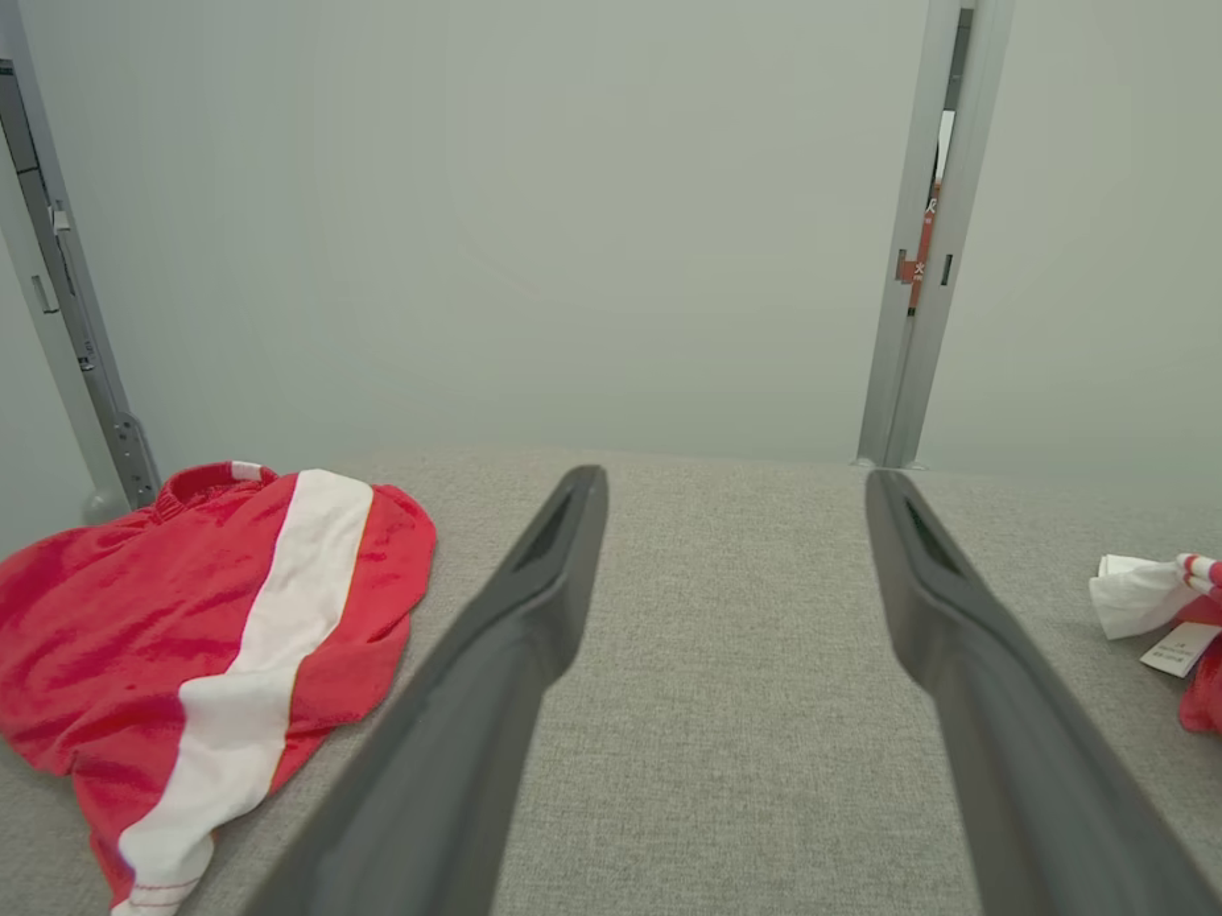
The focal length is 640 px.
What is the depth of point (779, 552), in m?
0.38
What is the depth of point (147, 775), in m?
0.21
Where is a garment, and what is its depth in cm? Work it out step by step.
Position in the image: (178, 638)
Edges: (54, 773), (339, 477)
Size in pixels = √((339 - 54)² + (773 - 477)²) = 411 px
Actual size ≈ 17.5 cm
Depth = focal length · actual size / size in pixels = 640 · 17.5 / 411 = 27.3 cm
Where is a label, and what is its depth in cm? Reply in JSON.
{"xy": [1176, 651], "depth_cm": 30.6}
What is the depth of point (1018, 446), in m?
0.81
